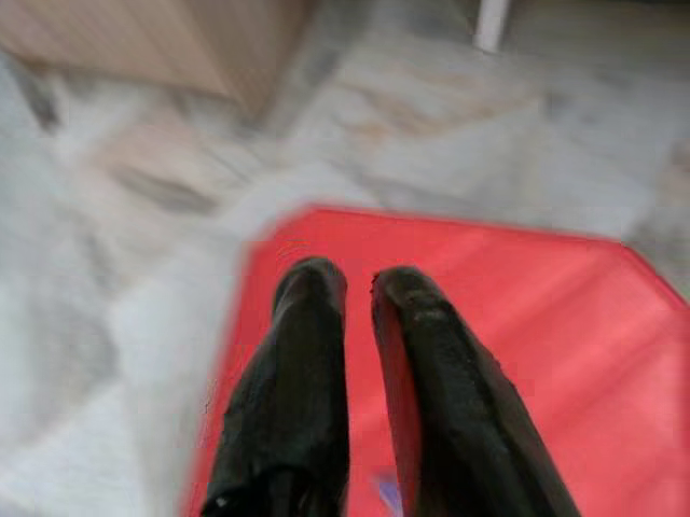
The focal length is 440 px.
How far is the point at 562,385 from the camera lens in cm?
23.0

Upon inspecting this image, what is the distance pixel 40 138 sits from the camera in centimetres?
92.8

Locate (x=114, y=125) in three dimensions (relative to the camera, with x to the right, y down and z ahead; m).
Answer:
(-0.479, -0.266, 0.903)

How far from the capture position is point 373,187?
0.783 meters

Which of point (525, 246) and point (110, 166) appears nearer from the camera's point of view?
point (525, 246)

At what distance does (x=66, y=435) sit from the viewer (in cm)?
72.9

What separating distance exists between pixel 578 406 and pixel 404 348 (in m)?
0.204

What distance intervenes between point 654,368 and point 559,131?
679 mm

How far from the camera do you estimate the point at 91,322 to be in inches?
30.99

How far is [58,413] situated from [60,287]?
229mm

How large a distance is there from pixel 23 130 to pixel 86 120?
6.04 inches

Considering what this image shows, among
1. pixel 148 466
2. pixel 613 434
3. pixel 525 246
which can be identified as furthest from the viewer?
pixel 148 466

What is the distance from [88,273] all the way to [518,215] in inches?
31.17

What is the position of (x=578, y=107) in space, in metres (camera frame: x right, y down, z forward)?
(0.436, -0.273, 0.810)

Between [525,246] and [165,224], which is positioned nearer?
[525,246]

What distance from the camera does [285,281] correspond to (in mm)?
90

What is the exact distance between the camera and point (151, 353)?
747 millimetres

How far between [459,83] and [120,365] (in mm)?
798

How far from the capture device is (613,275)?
244 mm

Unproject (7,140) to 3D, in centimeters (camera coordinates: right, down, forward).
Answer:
(-73.2, -24.5, 94.2)

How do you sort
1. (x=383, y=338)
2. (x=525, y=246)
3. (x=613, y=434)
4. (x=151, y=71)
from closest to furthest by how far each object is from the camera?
(x=383, y=338) → (x=613, y=434) → (x=525, y=246) → (x=151, y=71)

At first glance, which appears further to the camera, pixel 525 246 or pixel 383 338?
pixel 525 246

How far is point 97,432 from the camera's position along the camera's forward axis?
72.0 cm
